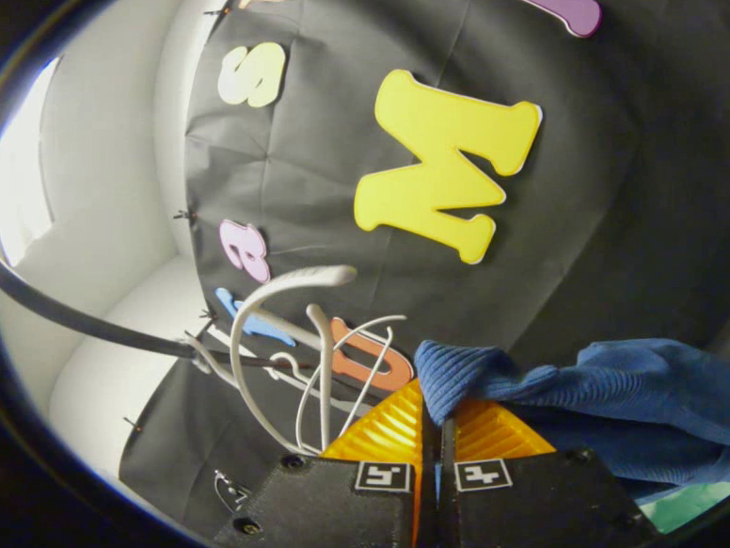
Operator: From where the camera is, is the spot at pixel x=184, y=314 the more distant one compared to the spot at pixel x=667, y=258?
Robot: yes
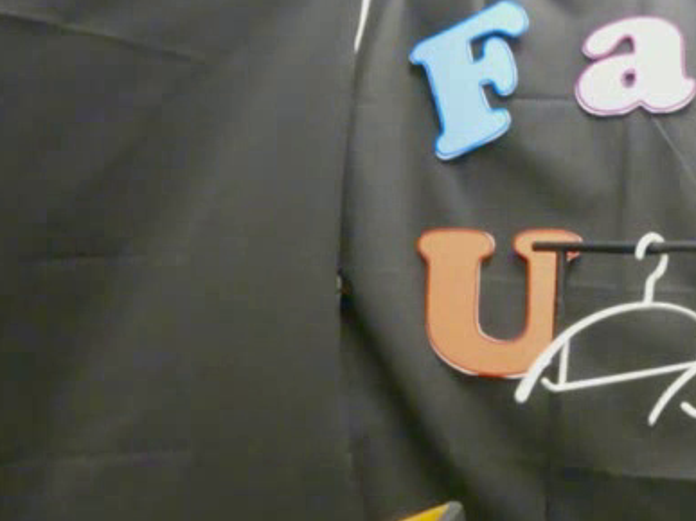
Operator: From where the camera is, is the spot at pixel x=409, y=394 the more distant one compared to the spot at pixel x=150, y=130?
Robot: yes
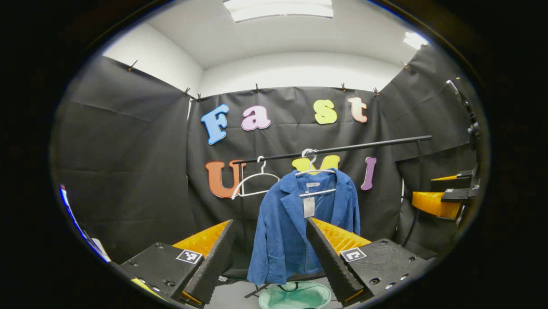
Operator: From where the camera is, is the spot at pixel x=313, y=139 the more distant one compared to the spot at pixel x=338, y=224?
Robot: yes
